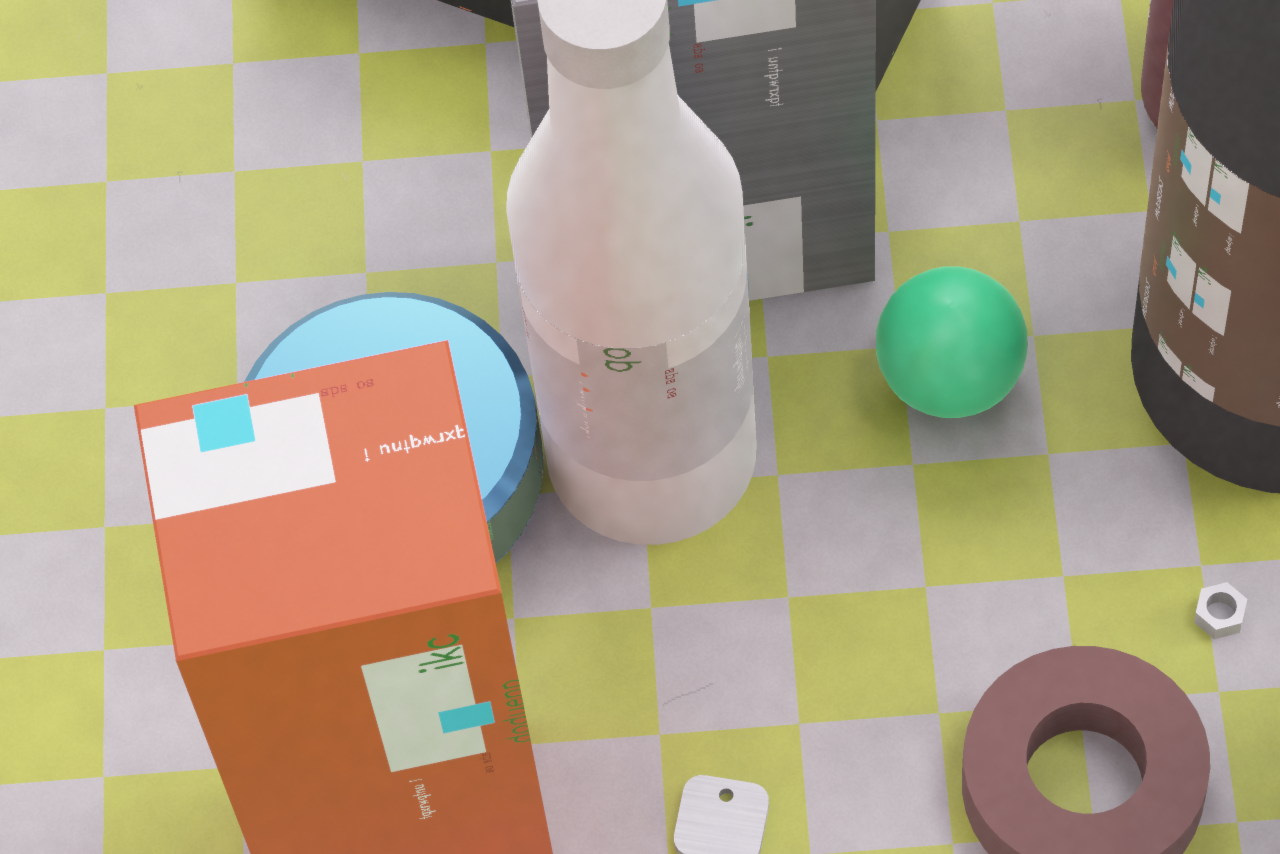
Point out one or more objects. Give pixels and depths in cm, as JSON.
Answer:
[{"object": "ball", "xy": [951, 342], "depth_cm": 106.8}]

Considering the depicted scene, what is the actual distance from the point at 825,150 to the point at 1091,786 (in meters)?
0.187

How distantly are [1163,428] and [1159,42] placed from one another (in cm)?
11.0

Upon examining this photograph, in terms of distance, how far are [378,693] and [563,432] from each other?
18.3 centimetres

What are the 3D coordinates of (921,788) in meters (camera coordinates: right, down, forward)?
(0.076, 0.098, 1.051)

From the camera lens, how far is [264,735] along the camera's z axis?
886mm

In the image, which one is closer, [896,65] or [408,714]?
[408,714]

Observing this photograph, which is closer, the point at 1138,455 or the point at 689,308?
the point at 689,308

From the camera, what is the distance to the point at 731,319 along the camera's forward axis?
100.4 centimetres

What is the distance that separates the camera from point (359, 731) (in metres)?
0.894

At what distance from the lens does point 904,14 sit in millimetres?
1153

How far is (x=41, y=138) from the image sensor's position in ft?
3.813

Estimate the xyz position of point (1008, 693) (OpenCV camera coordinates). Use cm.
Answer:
(9.9, 7.2, 104.2)

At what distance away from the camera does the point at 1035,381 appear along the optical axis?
1107mm

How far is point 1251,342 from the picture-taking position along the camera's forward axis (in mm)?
1017

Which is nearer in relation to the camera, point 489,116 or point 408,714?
point 408,714

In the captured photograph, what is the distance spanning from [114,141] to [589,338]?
235mm

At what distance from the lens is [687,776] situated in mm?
1056
